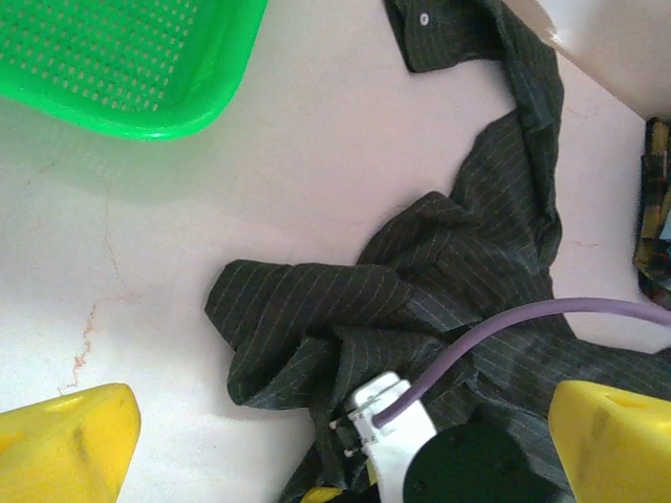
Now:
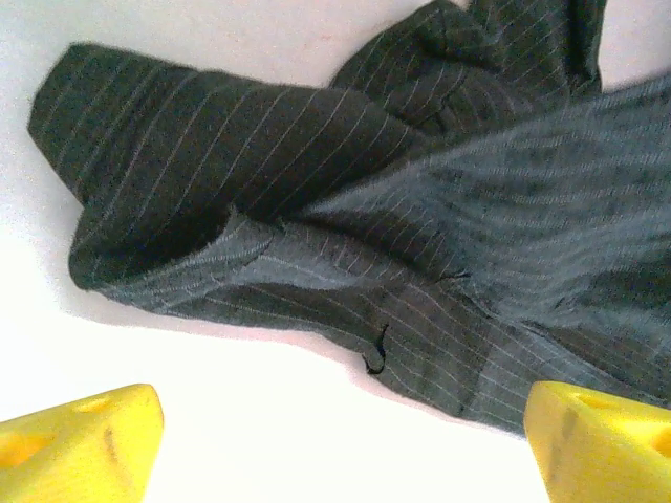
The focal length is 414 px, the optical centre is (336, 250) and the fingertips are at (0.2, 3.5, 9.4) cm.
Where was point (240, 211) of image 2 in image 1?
[308, 335]
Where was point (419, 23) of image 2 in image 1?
[418, 209]
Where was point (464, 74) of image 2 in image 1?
[450, 237]
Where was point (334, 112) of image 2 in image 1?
[364, 285]
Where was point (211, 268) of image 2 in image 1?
[300, 367]
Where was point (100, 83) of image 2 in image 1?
[242, 284]
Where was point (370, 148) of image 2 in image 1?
[387, 300]
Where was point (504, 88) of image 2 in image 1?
[481, 240]
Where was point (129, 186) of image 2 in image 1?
[256, 338]
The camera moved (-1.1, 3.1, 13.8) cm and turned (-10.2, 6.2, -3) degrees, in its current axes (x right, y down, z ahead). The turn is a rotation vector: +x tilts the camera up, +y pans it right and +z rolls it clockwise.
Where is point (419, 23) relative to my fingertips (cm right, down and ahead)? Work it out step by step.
Match in image 1: (418, 209)
Lens distortion: small
Corrected for the turn = (418, 209) rotated by (10.2, -6.2, 3) degrees = (378, 137)
Parallax in y = 137 - 23 = 114 px
Pixels from centre = 137 - 250 = -113 px
Depth = (focal length * move down - pixels from centre * move ahead) / parallax = (414 * 3.1 - (-113) * 13.8) / 114 = (1283.4 - (-1559.4)) / 114 = 2842.8 / 114 = 24.9 cm
Right of the camera ≈ 5.1 cm
Down from the camera ≈ -13.8 cm
Offset = (right, down, depth) - fingertips = (5.1, -13.8, 24.9) - (0.2, 3.5, 9.4) = (4.9, -17.3, 15.5) cm
If I closed now, would that point be between the fingertips? no
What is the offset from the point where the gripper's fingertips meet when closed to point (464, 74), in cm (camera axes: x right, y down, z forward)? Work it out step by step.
Match in image 1: (450, 237)
Lens distortion: small
Corrected for the turn = (450, 237) rotated by (10.2, -6.2, 3) degrees = (407, 168)
Parallax in y = 168 - 74 = 94 px
Pixels from centre = 168 - 250 = -82 px
Depth = (focal length * move down - pixels from centre * move ahead) / parallax = (414 * 3.1 - (-82) * 13.8) / 94 = (1283.4 - (-1131.6)) / 94 = 2415 / 94 = 25.7 cm
Right of the camera ≈ 8.1 cm
Down from the camera ≈ -11.0 cm
Offset = (right, down, depth) - fingertips = (8.1, -11.0, 25.7) - (0.2, 3.5, 9.4) = (7.9, -14.5, 16.3) cm
If I closed now, would that point be between the fingertips? no
